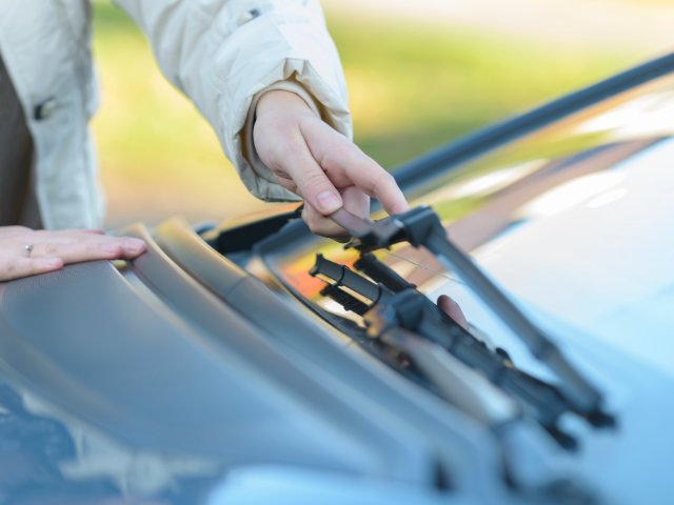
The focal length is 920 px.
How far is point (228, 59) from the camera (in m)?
0.95
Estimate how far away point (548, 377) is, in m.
0.67
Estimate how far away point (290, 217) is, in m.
0.97
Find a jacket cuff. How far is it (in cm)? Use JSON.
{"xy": [251, 141], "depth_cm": 95.9}
